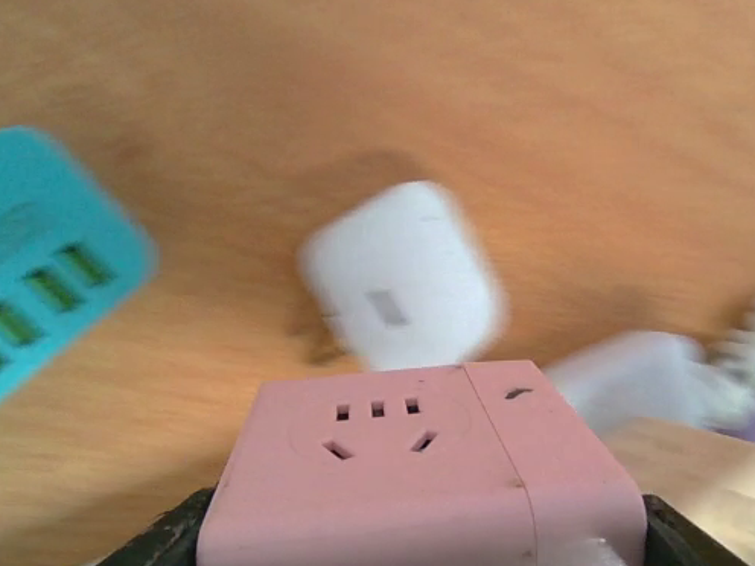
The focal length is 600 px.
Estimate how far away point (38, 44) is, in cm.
16.9
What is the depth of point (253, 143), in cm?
19.7
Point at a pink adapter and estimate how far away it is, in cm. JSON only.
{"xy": [428, 525], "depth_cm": 7.2}
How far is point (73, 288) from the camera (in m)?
0.15
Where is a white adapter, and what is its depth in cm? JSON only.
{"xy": [398, 274], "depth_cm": 20.2}
